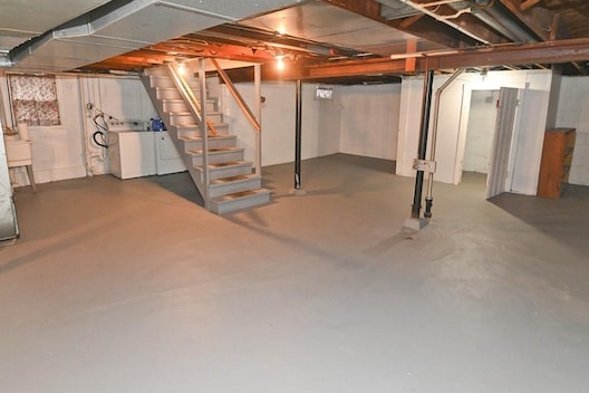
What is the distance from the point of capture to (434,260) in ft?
10.7

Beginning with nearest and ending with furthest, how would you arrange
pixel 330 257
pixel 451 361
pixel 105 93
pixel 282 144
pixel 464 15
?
pixel 451 361 < pixel 464 15 < pixel 330 257 < pixel 105 93 < pixel 282 144

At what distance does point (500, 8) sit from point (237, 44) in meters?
2.33

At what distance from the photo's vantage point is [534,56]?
10.5ft

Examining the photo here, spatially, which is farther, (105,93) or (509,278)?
(105,93)

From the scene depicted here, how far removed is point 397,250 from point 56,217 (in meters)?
3.91

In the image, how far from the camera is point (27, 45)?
9.29 feet

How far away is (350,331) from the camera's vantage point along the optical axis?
224 cm

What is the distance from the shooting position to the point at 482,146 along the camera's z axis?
7088 millimetres

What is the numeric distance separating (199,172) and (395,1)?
127 inches

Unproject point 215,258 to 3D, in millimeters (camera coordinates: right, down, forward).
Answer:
(-713, 554, 3145)

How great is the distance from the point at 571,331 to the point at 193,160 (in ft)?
13.5

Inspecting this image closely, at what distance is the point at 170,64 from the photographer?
478 centimetres

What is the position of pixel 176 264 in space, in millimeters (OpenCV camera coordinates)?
(-1022, 581, 3007)

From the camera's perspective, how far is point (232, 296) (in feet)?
8.39

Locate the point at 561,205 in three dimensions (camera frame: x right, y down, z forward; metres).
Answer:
(3.68, 0.12, 5.04)

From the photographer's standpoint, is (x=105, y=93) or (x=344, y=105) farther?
(x=344, y=105)

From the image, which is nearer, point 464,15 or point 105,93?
point 464,15

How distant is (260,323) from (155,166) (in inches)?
193

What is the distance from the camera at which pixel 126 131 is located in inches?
244

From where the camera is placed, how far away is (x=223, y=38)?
10.4ft

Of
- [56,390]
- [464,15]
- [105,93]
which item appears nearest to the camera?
[56,390]

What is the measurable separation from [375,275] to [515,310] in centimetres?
96
